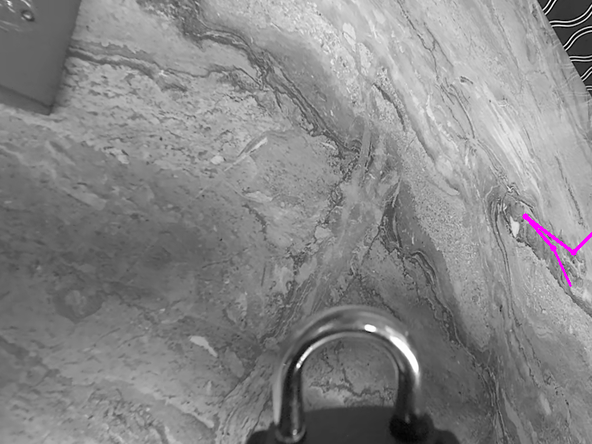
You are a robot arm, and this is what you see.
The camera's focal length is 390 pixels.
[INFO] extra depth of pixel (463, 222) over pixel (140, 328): 0.151 m
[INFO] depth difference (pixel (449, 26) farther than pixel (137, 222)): 0.167 m
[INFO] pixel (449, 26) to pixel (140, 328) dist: 0.330 m
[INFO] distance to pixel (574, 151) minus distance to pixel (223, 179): 0.322 m
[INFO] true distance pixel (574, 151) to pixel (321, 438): 0.604 m
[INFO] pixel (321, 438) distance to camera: 0.083 m
